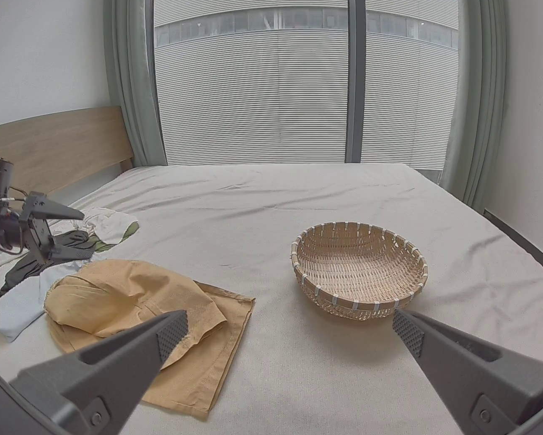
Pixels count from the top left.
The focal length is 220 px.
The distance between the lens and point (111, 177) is 1325 mm.
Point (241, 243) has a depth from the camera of 606 mm.
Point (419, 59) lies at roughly 984 mm from the camera.
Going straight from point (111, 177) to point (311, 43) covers 1626 mm.
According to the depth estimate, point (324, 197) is 841 mm from the camera.
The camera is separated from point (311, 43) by 1134 mm.
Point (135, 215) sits 788 mm from the camera.
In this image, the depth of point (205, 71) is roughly 1264 mm.
